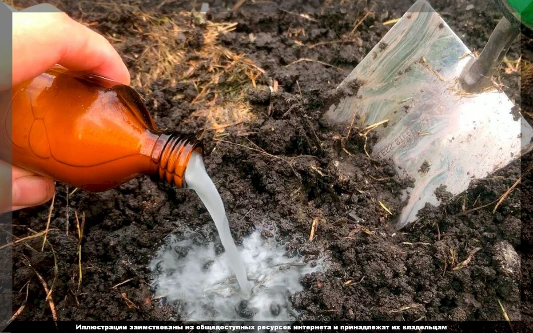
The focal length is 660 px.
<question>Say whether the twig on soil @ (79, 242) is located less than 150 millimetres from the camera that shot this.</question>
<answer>No.</answer>
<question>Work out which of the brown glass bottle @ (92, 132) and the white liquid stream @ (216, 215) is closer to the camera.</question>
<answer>The brown glass bottle.</answer>
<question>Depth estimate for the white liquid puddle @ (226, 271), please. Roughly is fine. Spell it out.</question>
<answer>Three hundred thirty-seven millimetres.</answer>
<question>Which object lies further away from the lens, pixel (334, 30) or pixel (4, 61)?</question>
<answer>Pixel (334, 30).</answer>
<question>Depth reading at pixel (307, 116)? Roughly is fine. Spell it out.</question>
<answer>Three hundred sixty-one millimetres.</answer>
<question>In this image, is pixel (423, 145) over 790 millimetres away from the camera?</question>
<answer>No.</answer>
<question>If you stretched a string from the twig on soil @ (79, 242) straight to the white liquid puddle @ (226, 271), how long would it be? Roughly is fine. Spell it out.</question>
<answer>Seventy-five millimetres.</answer>
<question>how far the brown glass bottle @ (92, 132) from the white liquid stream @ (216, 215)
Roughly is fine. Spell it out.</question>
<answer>Seventy-three millimetres.</answer>
